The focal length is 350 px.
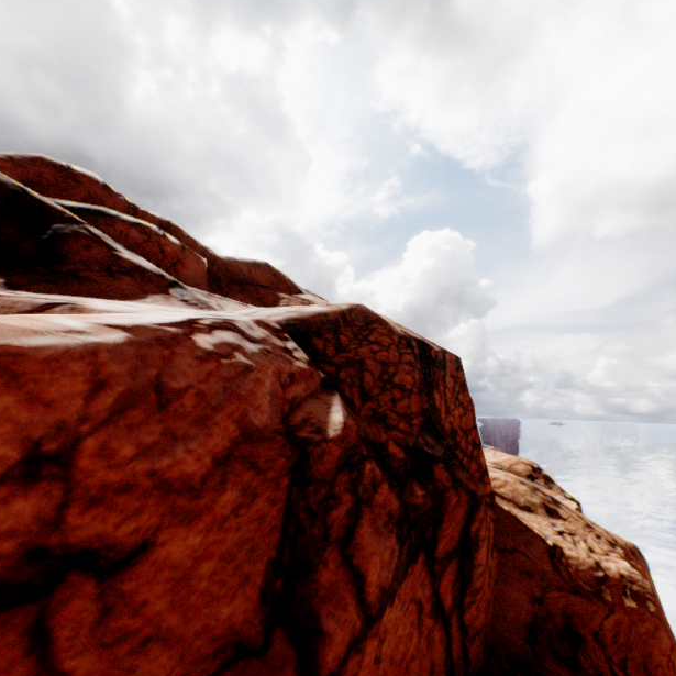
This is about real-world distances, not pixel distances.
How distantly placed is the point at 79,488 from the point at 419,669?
6.02m

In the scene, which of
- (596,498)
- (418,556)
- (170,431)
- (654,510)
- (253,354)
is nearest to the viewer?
(170,431)

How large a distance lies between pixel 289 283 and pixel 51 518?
2416 cm

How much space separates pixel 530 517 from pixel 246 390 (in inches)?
536

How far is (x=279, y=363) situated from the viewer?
5.98 m

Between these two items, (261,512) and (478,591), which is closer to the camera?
(261,512)

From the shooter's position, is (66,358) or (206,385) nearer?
(66,358)

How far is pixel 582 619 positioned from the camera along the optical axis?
9.76 meters

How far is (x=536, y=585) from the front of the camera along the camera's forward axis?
393 inches

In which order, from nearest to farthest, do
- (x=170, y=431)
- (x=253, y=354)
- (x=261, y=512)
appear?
(x=170, y=431)
(x=261, y=512)
(x=253, y=354)

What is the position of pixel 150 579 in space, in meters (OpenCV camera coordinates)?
(-1.95, 2.51, 3.62)

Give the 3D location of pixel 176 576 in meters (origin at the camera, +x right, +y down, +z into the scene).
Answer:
(-1.75, 2.58, 3.79)

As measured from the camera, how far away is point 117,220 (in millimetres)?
14572

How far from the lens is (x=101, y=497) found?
334cm

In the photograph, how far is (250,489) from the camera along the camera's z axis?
444cm

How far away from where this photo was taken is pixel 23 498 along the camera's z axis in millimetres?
2923

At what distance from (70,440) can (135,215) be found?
19095 mm

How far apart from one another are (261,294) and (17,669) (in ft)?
66.2

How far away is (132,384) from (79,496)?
1.08m

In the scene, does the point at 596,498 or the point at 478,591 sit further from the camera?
the point at 596,498

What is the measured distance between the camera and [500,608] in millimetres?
9171

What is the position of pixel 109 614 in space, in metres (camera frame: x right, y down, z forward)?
(-2.22, 2.69, 3.40)

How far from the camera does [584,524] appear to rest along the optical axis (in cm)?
1536
